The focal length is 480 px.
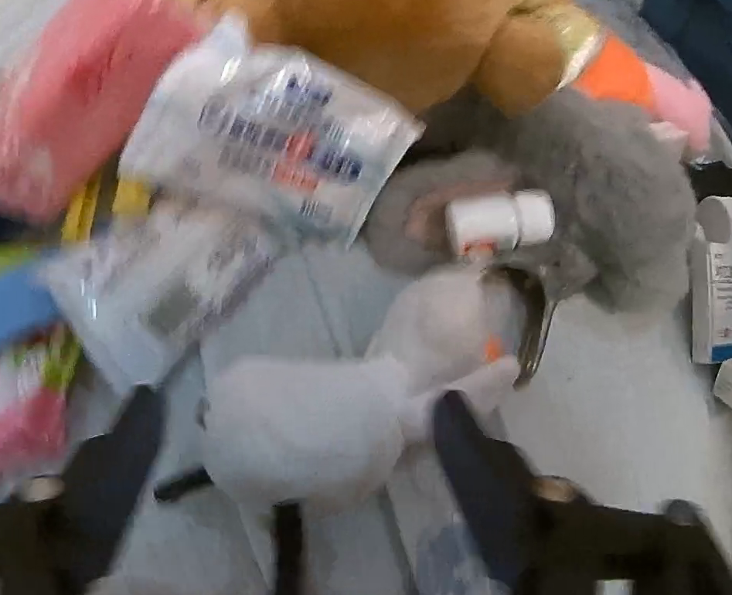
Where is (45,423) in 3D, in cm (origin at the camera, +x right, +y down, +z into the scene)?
(-12.3, 5.2, 15.1)

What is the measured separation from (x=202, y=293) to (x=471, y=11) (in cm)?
16.1

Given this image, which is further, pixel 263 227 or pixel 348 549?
pixel 263 227

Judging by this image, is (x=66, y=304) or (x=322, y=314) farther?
(x=322, y=314)

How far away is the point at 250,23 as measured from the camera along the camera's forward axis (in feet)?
0.62

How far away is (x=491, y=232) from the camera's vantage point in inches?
8.47

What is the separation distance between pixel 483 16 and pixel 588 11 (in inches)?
15.97

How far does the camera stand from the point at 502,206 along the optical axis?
21.5 centimetres

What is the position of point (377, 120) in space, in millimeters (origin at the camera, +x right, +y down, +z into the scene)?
(7, -77, 198)

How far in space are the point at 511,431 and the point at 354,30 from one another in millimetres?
186

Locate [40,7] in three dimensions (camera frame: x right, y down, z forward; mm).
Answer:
(-301, -279, 311)

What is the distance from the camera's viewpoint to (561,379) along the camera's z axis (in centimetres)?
22.3

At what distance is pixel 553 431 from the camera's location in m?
0.21

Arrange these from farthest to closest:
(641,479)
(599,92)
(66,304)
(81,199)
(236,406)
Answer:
(599,92), (641,479), (81,199), (66,304), (236,406)

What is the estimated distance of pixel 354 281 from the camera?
22.9 cm

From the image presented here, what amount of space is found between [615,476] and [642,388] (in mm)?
53

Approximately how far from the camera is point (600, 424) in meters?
0.22

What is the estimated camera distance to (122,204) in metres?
0.17

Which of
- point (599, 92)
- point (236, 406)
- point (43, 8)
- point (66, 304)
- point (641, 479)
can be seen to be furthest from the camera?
point (43, 8)

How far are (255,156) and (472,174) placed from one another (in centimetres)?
10.3

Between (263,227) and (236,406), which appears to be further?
(263,227)

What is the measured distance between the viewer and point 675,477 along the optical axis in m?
0.21

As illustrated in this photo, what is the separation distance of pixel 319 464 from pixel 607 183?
0.560 ft
